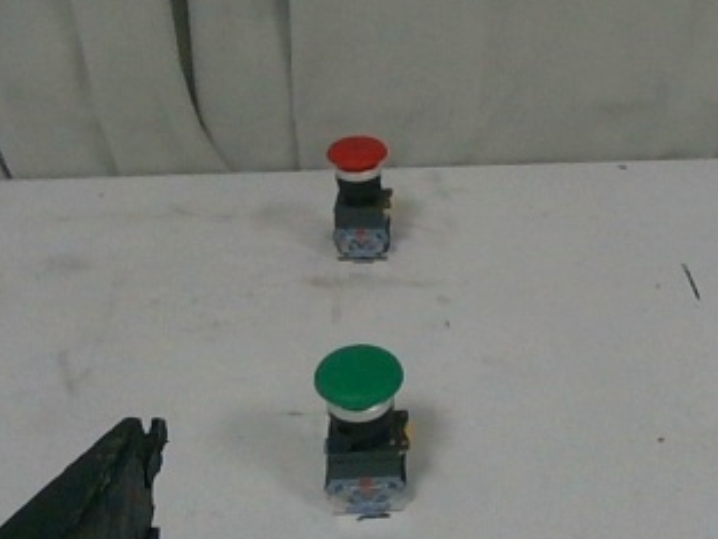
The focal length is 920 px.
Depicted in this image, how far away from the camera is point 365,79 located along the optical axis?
65.7 cm

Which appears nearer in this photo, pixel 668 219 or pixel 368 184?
pixel 368 184

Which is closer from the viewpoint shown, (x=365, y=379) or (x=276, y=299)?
(x=365, y=379)

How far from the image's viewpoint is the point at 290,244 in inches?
24.89

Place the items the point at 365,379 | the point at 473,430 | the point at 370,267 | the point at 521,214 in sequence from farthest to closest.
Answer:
the point at 521,214
the point at 370,267
the point at 473,430
the point at 365,379

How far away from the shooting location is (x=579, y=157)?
698 mm

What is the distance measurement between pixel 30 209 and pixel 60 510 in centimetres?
65.3

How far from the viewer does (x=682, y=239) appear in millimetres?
606

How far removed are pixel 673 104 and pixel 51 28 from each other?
1.483 ft

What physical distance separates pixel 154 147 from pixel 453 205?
9.19 inches

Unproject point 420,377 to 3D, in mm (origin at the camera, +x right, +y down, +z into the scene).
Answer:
(35, 59, 508)

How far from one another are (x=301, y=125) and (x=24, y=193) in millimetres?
223

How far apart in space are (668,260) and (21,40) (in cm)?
47.1

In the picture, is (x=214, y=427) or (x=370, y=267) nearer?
(x=214, y=427)

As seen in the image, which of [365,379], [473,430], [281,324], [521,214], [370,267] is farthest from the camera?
[521,214]

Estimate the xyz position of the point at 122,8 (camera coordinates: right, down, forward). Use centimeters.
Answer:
(-16.0, -17.8, 61.9)

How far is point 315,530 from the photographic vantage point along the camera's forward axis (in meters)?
0.426

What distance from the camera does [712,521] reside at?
0.413 meters

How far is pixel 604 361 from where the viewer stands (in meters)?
0.509

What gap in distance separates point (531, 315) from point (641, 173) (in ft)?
0.663

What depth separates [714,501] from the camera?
42.2 cm

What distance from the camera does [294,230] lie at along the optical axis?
0.646 m

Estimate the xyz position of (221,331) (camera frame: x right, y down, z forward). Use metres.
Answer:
(-0.082, 0.037, 0.557)
